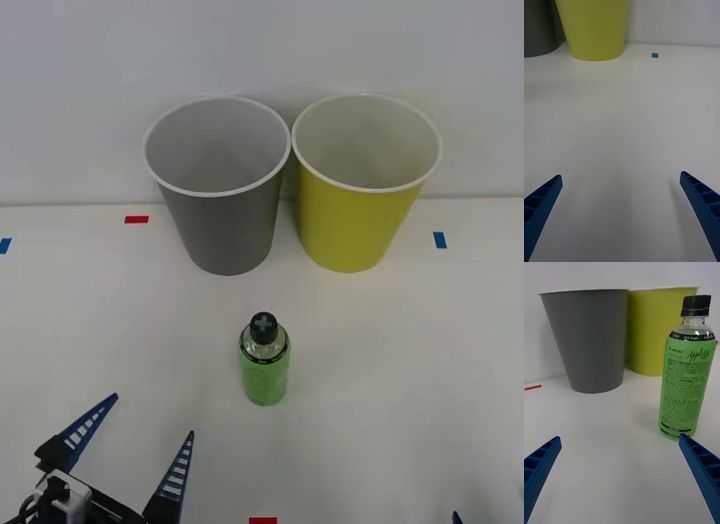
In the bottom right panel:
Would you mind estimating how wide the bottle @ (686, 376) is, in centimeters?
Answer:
6 cm
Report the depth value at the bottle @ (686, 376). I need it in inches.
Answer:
8 in
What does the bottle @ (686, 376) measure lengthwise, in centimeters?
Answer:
20 cm
